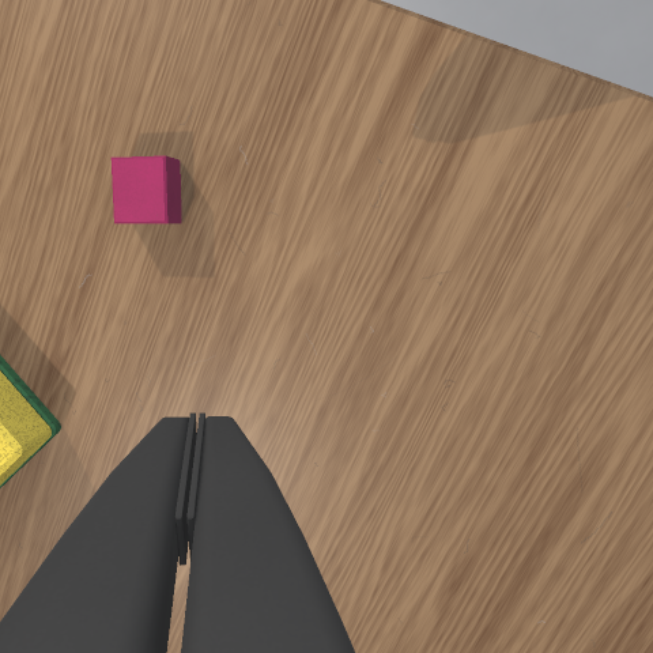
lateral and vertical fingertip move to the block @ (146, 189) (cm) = left 2.6; up 1.9
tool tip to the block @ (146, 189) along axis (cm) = 11.4
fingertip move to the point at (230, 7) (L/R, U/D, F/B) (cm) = right 0.5; up 7.7; forward 14.1
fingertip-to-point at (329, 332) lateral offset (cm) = right 4.0
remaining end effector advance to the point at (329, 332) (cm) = 9.8
